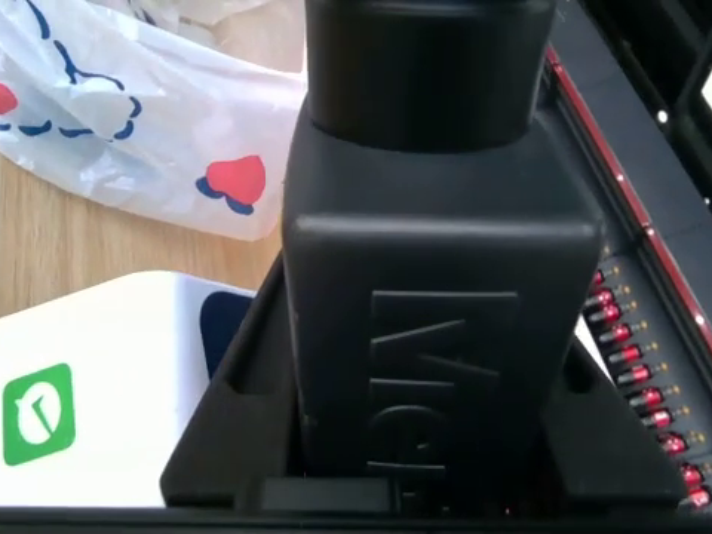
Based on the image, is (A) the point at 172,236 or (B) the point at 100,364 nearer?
(B) the point at 100,364

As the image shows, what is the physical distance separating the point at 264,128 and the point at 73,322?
113mm

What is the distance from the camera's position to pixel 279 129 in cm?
20.0

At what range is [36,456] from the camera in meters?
0.093

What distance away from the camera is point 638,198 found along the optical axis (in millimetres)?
2528

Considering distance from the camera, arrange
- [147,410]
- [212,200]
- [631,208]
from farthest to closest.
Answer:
[631,208] → [212,200] → [147,410]

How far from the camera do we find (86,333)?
10.1 centimetres

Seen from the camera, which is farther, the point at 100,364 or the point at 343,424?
the point at 100,364

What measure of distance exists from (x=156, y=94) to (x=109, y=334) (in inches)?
3.56

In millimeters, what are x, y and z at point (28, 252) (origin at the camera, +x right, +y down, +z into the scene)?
(-97, -4, 144)

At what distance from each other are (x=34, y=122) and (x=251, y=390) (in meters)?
0.122

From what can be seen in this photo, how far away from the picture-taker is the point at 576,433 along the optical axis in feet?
0.243

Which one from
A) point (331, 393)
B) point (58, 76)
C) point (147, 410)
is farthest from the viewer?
point (58, 76)

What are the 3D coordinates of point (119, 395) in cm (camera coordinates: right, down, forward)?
(-4.6, 2.5, 9.4)

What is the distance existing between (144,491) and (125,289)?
1.62 inches

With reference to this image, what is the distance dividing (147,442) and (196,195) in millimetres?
115

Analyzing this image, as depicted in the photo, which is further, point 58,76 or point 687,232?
point 687,232

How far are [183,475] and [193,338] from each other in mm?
41

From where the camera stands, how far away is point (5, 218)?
0.141 m

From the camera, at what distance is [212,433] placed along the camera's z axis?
75mm

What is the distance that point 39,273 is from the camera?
14.5 centimetres

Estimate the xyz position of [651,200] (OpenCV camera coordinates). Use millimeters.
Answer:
(1563, -348, 2545)

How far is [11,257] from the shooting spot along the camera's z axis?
0.453ft
